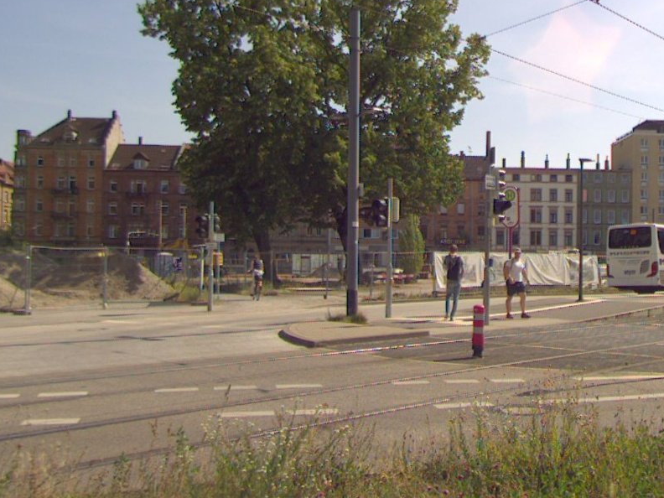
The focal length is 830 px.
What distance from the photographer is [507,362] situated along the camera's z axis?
11676mm

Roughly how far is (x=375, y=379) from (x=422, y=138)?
4689 cm

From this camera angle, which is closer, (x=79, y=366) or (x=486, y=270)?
(x=79, y=366)

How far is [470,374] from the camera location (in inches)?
410

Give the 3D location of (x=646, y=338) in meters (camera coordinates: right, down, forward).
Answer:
(5.98, 1.64, 15.06)

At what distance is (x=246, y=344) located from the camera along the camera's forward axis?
1437 cm

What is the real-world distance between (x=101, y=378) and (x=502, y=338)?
7625 mm

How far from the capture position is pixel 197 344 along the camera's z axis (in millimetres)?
14237

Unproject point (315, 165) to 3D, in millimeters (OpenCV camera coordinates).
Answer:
(-875, -4875, 50429)

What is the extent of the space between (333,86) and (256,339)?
34.5 m

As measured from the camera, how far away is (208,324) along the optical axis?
63.0 feet

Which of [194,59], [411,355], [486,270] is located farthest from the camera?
[194,59]

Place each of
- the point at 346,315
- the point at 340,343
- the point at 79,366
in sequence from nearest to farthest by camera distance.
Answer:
the point at 79,366, the point at 340,343, the point at 346,315

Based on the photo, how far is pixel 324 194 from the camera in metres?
52.6

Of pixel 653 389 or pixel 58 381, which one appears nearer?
pixel 653 389

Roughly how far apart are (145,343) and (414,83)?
145 feet

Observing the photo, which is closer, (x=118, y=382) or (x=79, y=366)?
(x=118, y=382)

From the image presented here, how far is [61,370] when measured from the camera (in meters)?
11.5

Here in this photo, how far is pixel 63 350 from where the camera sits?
549 inches

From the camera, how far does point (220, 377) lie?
1066 cm

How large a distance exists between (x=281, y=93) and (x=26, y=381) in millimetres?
36621

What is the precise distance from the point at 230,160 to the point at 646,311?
32874 millimetres

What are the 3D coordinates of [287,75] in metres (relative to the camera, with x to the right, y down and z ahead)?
(-2.32, -9.14, 45.76)
